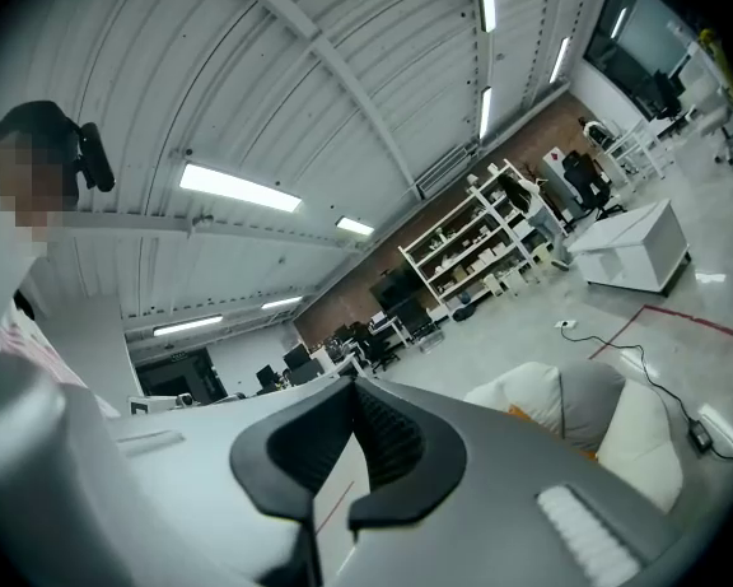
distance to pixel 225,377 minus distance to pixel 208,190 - 2.65 m.
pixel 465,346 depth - 2.46 m.
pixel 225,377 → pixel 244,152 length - 4.63 m.
